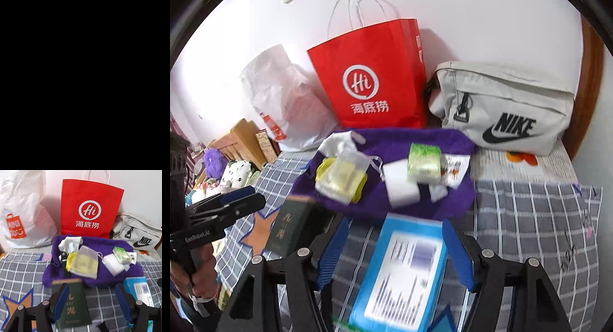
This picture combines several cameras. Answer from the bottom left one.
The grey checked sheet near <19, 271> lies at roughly 0.28 meters from the camera.
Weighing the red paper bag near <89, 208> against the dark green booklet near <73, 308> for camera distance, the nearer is the dark green booklet.
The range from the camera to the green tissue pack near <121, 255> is 0.32 meters.
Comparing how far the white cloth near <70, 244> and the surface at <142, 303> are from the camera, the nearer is the surface at <142, 303>.
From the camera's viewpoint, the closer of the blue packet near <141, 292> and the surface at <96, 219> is the blue packet near <141, 292>.
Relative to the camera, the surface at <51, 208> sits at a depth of 0.41 meters.
